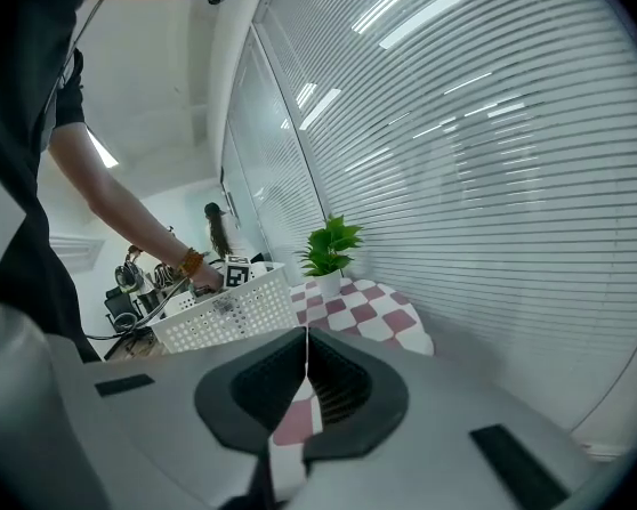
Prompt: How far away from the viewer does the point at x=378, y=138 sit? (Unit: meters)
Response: Its depth is about 0.444 m.

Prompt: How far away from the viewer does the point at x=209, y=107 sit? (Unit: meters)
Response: Its depth is about 1.885 m.

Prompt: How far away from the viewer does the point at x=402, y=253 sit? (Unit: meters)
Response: Its depth is about 0.550 m.

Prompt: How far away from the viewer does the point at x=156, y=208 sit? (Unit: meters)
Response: Its depth is about 2.495 m.

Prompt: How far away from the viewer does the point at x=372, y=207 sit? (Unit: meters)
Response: Its depth is about 0.574 m.

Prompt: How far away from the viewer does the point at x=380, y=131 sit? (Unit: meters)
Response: Its depth is about 0.425 m.

